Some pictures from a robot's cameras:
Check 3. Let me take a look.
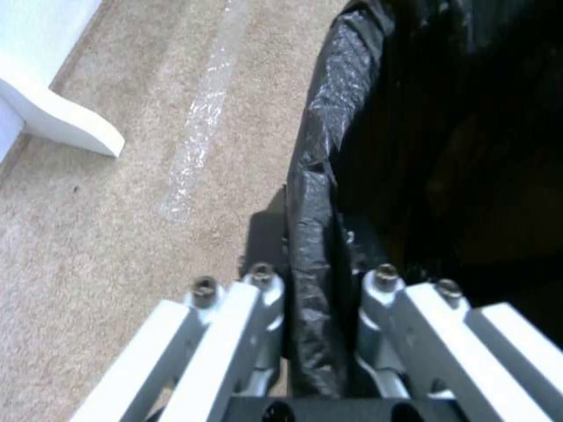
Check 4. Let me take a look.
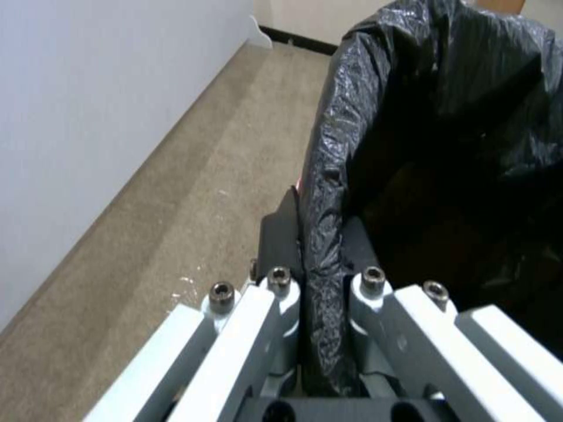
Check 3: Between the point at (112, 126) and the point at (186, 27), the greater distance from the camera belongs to the point at (186, 27).
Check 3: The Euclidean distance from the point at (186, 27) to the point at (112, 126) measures 209 mm.
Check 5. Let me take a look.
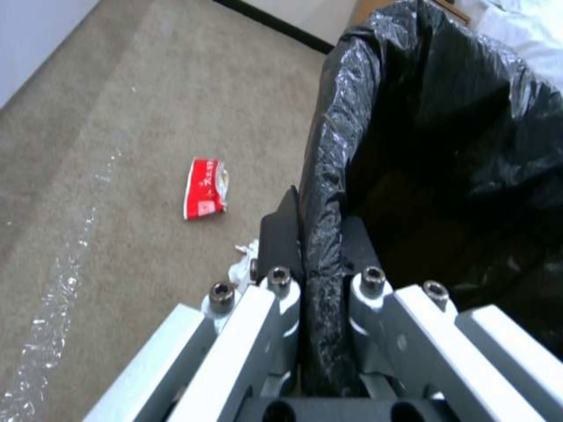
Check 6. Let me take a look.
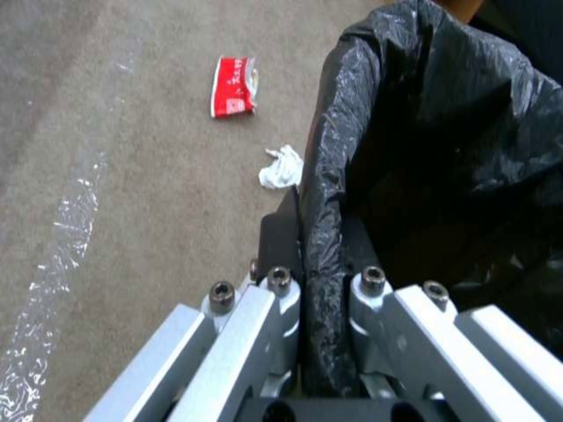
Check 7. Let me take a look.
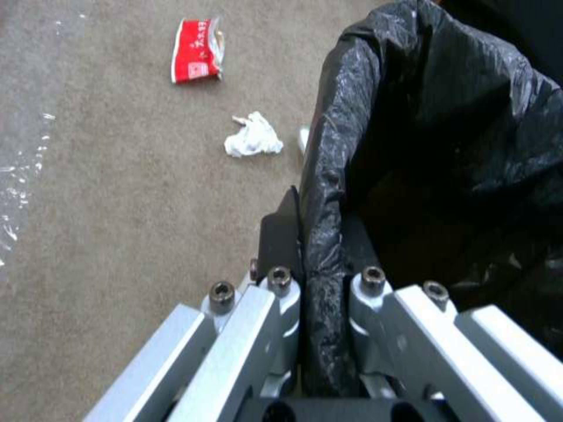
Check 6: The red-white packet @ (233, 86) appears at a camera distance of 625 mm.
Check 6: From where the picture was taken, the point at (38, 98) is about 477 mm away.
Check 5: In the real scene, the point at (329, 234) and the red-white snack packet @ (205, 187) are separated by 619 mm, point to point.
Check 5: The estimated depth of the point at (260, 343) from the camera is 74 mm.
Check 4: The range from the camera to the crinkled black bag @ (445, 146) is 173 mm.
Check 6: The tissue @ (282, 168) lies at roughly 584 mm from the camera.
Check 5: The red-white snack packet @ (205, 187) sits 682 mm from the camera.
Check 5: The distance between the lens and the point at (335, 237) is 98 mm.
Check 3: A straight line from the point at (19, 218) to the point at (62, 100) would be 128 mm long.
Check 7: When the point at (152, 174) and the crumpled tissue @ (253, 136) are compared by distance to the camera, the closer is the point at (152, 174).
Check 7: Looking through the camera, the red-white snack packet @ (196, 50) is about 576 mm away.
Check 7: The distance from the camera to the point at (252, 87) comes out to 636 mm.
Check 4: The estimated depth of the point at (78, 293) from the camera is 510 mm.
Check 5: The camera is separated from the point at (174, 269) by 571 mm.
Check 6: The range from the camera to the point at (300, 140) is 669 mm.
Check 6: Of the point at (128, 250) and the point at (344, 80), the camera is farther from the point at (128, 250).
